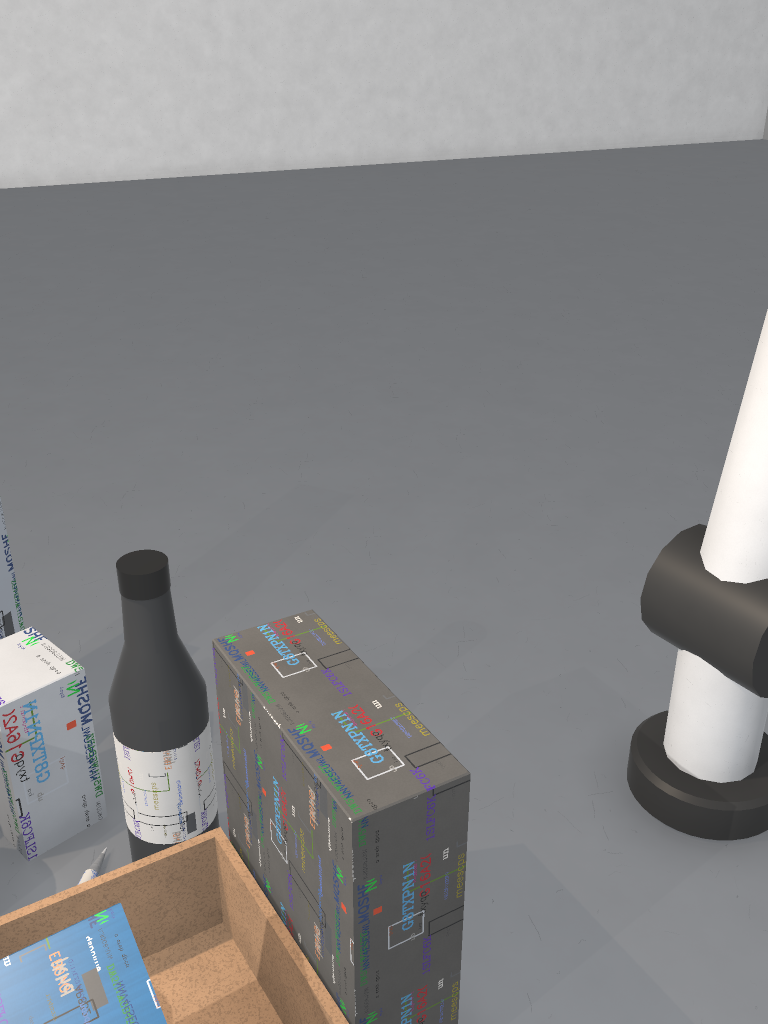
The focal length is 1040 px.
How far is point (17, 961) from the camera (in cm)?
45.8
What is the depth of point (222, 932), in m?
0.649
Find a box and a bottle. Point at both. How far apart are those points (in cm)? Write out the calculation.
Box: pixel (345, 819), depth: about 45.6 cm
Bottle: pixel (159, 716), depth: about 62.1 cm
Offset across the image: about 11.8 cm
Depth offset = 62.1 - 45.6 = 16.5 cm
Total distance = sqrt(offset across the image^2 + depth offset^2) = sqrt(11.8^2 + 16.5^2) = 20.3 cm
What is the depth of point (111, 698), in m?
0.634
